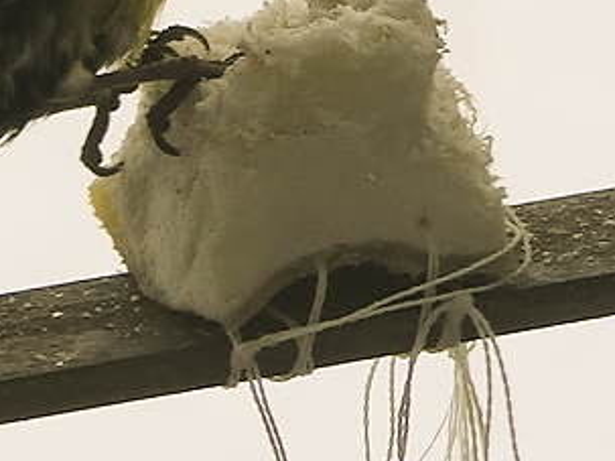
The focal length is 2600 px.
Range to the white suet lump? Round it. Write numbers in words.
thirteen inches
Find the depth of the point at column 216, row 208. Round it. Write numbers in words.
thirteen inches
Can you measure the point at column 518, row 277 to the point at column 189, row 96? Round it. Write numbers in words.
two inches
